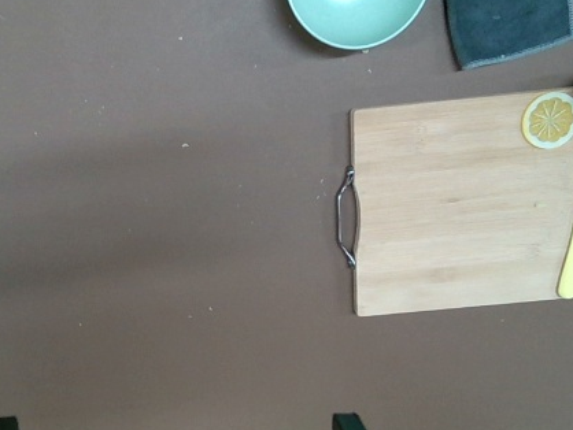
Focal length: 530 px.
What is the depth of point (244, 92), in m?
0.55
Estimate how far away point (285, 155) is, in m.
0.57
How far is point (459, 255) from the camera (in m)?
0.59
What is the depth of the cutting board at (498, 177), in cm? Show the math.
Physical size ≈ 23.5 cm
Edge pixels: (493, 96), (506, 303)
Size in pixels = √((506 − 493)² + (303 − 96)²) = 207 px
Distance from the camera = focal length × physical size ÷ size in pixels = 530 × 23.5 ÷ 207 = 60.2 cm
